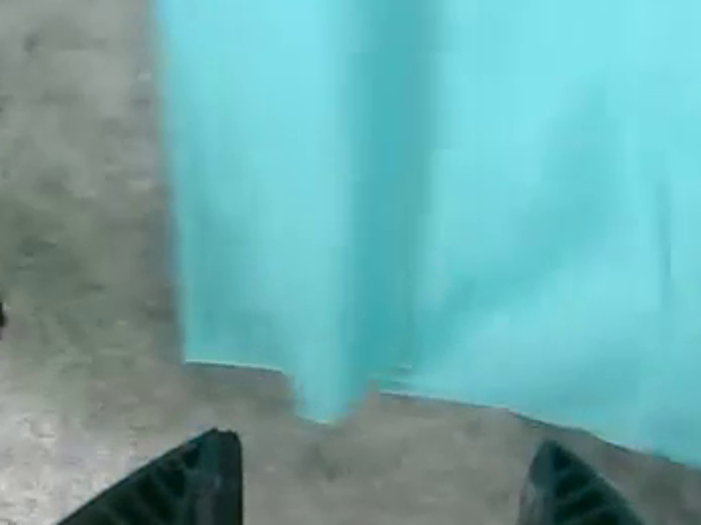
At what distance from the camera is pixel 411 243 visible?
0.567ft

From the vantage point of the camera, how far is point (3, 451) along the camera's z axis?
214 millimetres

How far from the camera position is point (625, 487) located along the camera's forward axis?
0.182 metres

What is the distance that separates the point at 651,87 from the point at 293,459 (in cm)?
10.4

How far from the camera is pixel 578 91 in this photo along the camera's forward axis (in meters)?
0.156

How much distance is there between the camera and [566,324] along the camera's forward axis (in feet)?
0.565

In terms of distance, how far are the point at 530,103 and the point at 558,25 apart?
0.013 metres

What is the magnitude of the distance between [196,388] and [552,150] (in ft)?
0.295

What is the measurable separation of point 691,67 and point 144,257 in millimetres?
107

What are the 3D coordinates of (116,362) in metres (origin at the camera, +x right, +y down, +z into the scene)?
(-0.052, 0.022, 0.197)

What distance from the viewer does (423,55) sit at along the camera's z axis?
0.523 ft

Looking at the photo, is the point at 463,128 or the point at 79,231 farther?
the point at 79,231

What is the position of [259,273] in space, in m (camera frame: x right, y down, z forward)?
(-0.018, 0.002, 0.182)

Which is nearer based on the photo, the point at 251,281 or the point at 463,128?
the point at 463,128

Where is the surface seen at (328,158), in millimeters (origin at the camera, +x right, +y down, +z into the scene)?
(-4, -19, 170)

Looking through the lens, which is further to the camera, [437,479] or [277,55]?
[437,479]

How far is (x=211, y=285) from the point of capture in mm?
185

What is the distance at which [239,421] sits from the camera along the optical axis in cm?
19.7

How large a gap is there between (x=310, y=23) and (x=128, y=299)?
2.76 inches

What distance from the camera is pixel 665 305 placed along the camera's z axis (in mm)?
167

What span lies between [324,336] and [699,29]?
8.5 centimetres
